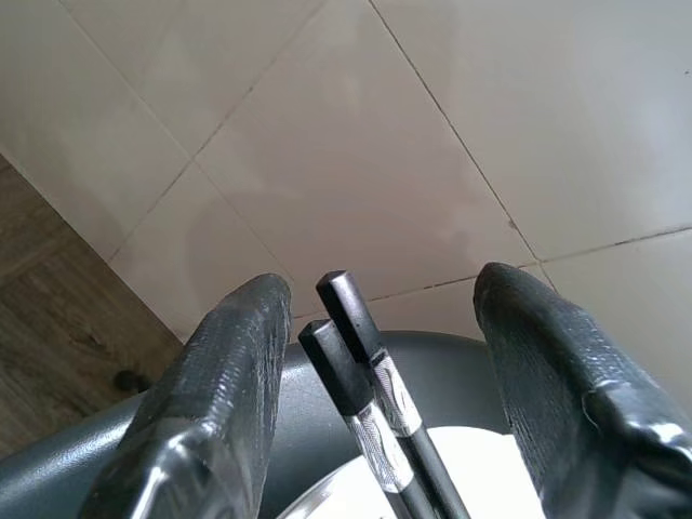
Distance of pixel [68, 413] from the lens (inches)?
26.8 inches
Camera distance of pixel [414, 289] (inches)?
14.0 inches
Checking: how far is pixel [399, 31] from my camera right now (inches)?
9.0 inches
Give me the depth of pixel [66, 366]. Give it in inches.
27.3 inches
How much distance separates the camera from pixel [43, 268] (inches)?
28.0 inches
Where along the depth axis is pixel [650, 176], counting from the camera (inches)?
8.2 inches
